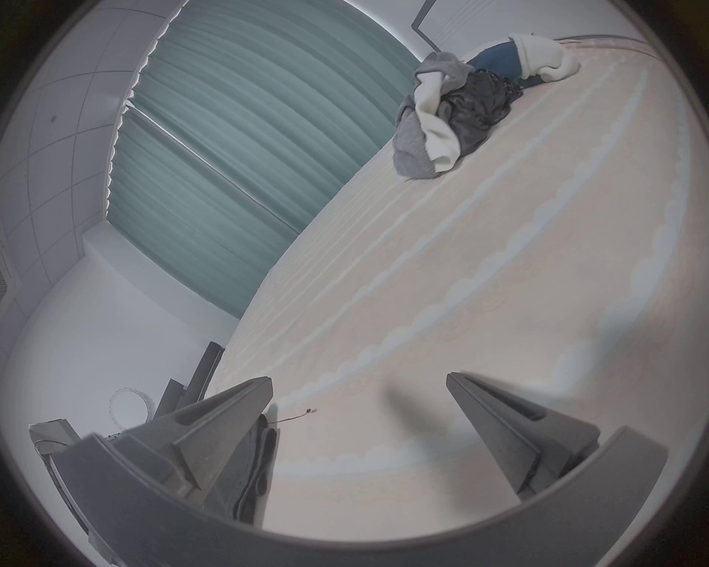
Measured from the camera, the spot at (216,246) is 67 inches away.
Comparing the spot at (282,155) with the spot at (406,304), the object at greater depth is the spot at (282,155).
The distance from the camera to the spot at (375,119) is 45 inches.
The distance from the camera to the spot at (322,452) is 5 inches.
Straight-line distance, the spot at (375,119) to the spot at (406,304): 62 inches.
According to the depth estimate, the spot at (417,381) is 4 inches from the camera.
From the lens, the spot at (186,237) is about 63 inches away.
